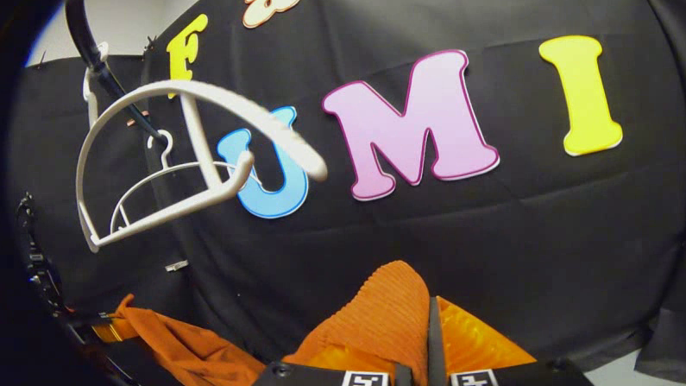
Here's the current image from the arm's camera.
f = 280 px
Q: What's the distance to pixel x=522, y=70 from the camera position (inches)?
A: About 16.3 inches.
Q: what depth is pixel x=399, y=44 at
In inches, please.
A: About 20.5 inches.
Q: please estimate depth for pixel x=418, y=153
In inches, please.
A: About 22.2 inches.
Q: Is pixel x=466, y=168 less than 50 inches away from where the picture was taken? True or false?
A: True.
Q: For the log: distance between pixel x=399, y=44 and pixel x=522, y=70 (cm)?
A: About 27.8 centimetres.
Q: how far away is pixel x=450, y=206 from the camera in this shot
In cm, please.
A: About 55.4 centimetres.
